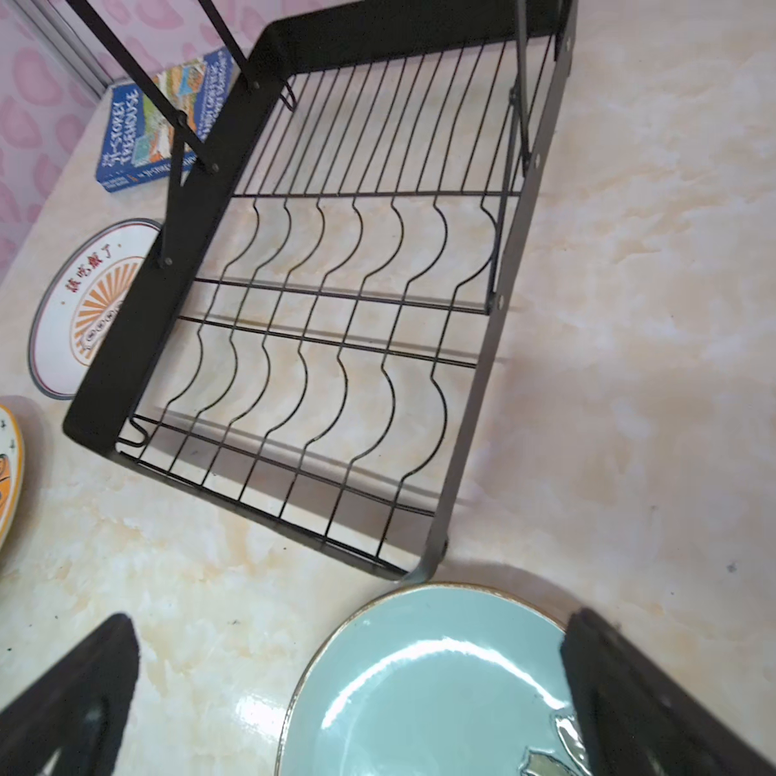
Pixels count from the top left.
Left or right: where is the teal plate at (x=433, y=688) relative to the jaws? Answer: right
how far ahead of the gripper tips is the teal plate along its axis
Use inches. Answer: approximately 3.2in
